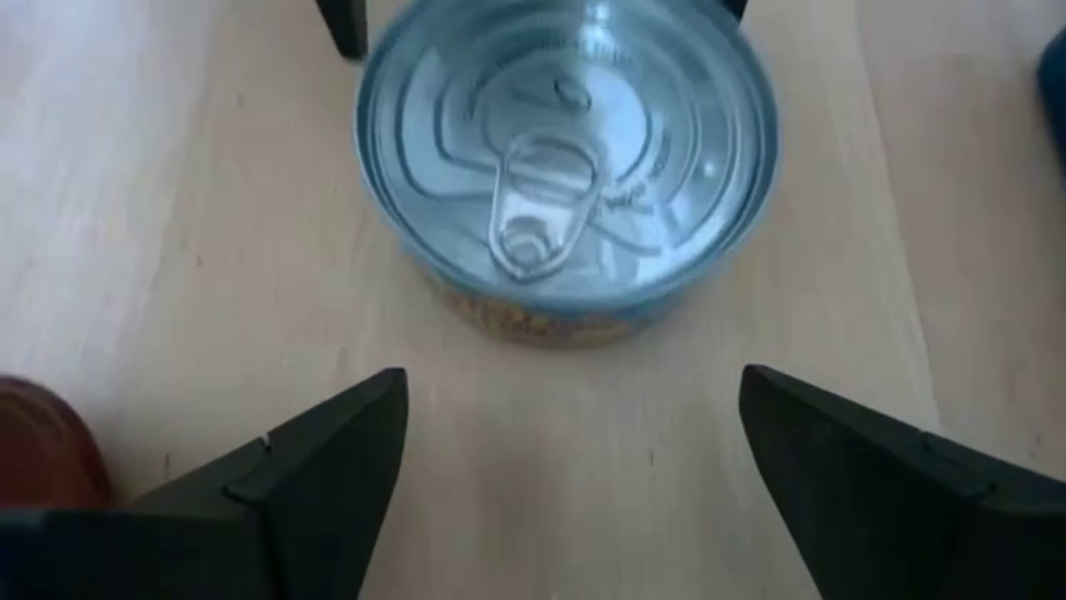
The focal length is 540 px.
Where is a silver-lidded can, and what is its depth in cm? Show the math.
Location: (568, 144)
Endpoints: (363, 172), (775, 172)
Size in the image = 775 - 363 = 412 px
Real size ≈ 7.8 cm
Distance = focal length × real size / size in the image = 540 × 7.8 / 412 = 10.2 cm
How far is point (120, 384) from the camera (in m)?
0.121
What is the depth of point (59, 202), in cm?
13.4
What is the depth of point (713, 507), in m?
0.117
